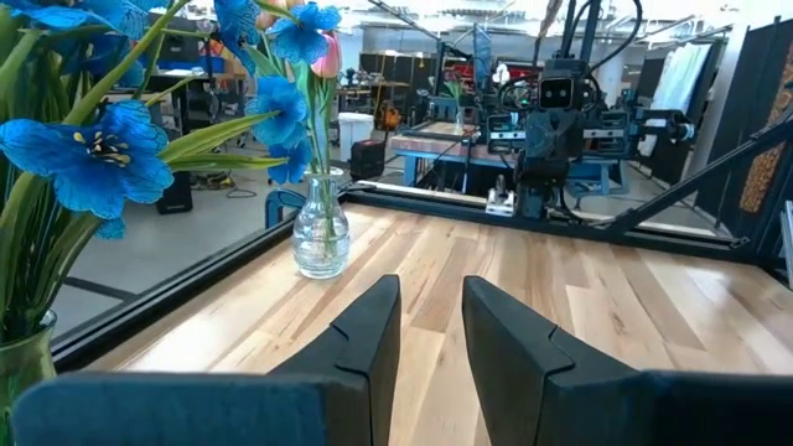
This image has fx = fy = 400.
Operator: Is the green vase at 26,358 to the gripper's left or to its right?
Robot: Left for the green vase at 26,358.
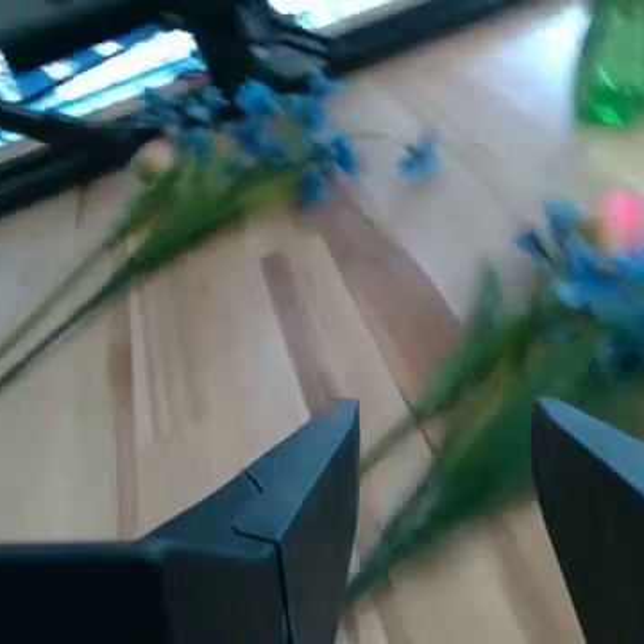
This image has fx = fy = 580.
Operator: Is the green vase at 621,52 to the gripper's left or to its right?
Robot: Right for the green vase at 621,52.
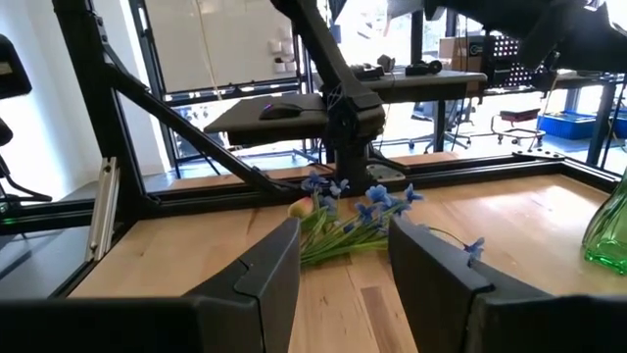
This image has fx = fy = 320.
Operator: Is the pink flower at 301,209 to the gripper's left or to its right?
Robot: Left for the pink flower at 301,209.
